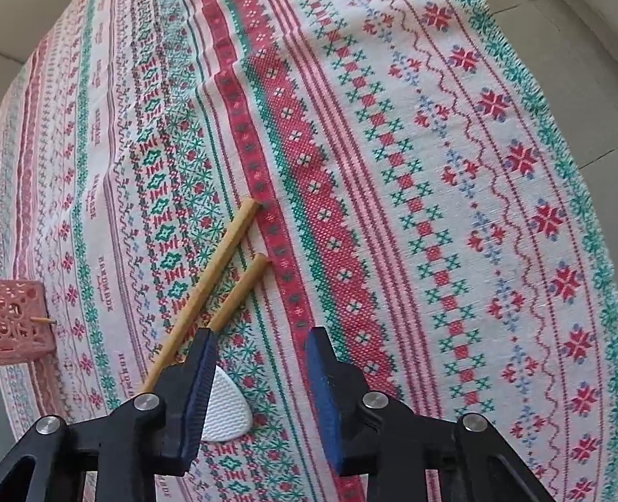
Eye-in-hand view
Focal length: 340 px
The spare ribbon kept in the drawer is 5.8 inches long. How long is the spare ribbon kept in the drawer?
5.8 inches
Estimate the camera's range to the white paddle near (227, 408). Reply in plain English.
Looking through the camera, the white paddle near (227, 408) is about 16.5 cm away.
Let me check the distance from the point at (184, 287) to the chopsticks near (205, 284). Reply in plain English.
From the point at (184, 287) to the chopsticks near (205, 284) it is 2.0 cm.
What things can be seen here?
Two wooden sticks, a white paddle-like item, part of a pink basket, a tablecloth and a black gripper are in view.
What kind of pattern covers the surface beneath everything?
Bands of colourful geometric and floral motifs
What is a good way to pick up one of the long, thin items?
Grip it gently across the middle
